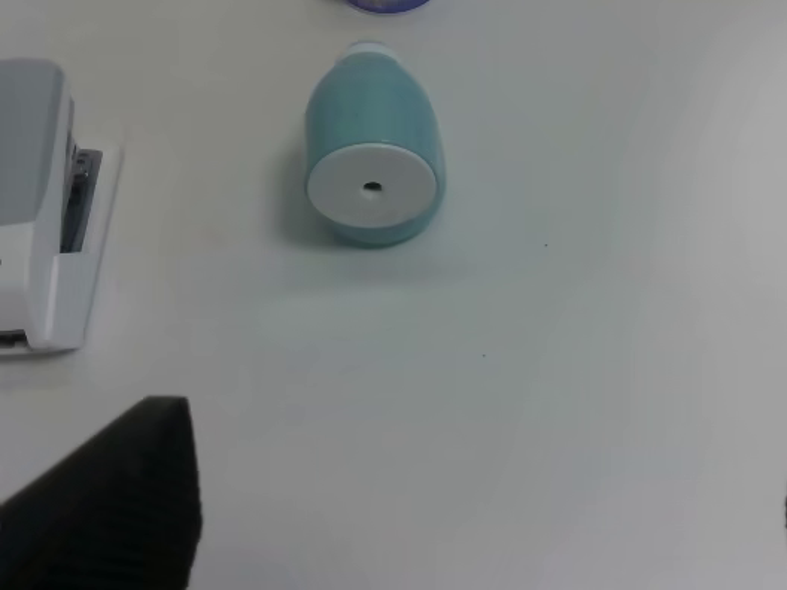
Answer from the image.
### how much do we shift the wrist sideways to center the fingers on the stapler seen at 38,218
Left 19.3 centimeters.

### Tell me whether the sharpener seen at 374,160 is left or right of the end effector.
Left.

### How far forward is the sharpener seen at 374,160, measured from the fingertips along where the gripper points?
27.7 centimeters.

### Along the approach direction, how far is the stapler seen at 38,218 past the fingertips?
27.0 centimeters.

